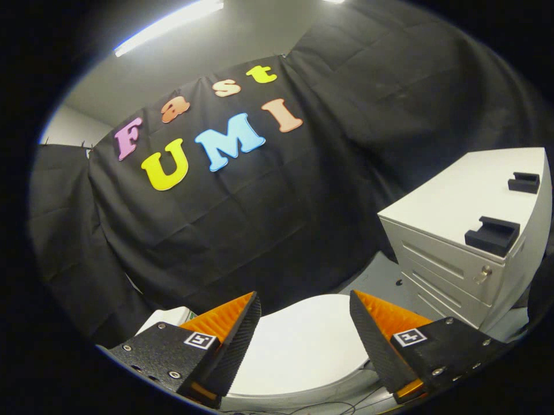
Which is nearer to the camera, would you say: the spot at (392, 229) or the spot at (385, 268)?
the spot at (392, 229)
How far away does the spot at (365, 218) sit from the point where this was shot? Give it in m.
1.063 m
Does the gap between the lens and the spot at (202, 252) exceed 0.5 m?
yes
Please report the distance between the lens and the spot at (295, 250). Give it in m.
1.002 m
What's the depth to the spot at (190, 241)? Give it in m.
0.957 m
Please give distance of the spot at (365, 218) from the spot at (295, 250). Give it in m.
0.484 m
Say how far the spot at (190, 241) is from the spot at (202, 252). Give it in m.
0.094 m
